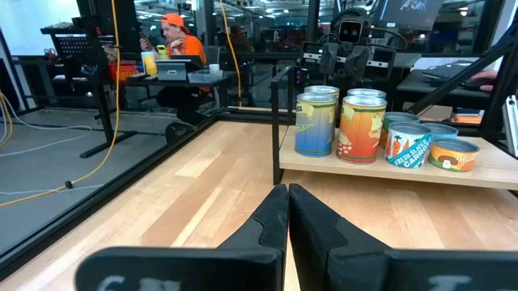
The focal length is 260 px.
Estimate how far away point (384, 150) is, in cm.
46.6
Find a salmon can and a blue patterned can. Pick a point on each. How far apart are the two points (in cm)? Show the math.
Salmon can: at (362, 108), depth ≈ 40.4 cm
Blue patterned can: at (316, 104), depth ≈ 42.1 cm
Difference in the image plane ≈ 6.9 cm
Depth difference = 42.1 - 40.4 = 1.7 cm
Straight-line distance = sqrt(difference in the image plane^2 + depth difference^2) = sqrt(6.9^2 + 1.7^2) = 7.1 cm
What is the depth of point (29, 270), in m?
0.291
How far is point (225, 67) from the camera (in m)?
3.037
